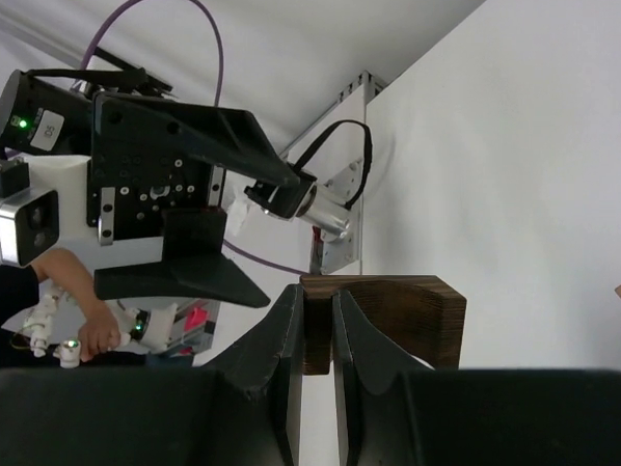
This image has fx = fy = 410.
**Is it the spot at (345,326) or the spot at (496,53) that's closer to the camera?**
spot at (345,326)

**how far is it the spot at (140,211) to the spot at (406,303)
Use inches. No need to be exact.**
9

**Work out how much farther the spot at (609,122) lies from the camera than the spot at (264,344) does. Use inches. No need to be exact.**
11

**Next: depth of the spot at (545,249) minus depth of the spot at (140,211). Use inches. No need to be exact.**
3

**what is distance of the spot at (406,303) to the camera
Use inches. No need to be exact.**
6

